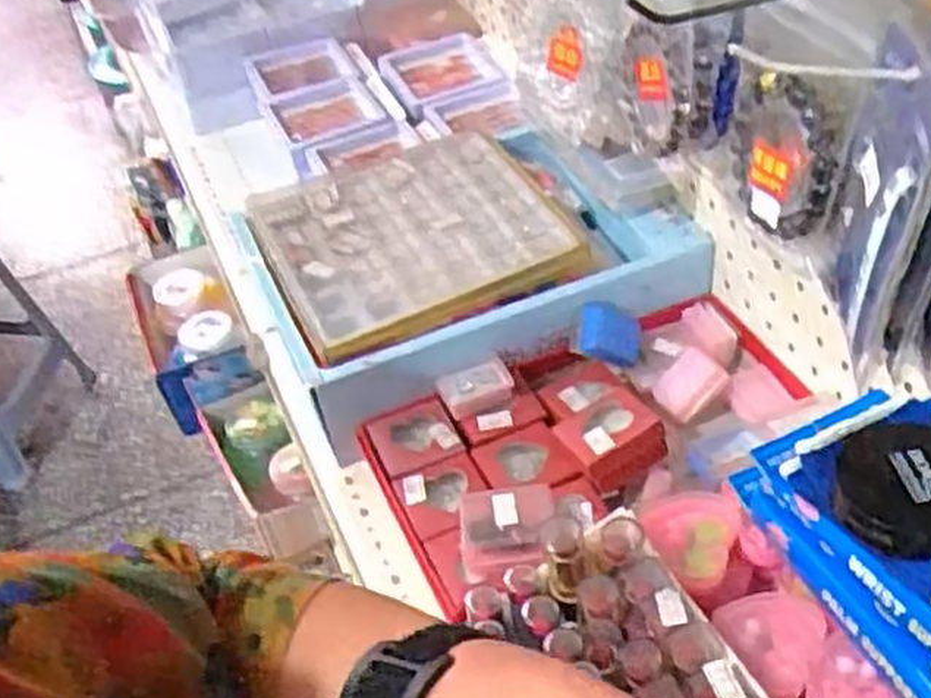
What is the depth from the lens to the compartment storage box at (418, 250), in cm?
68.3
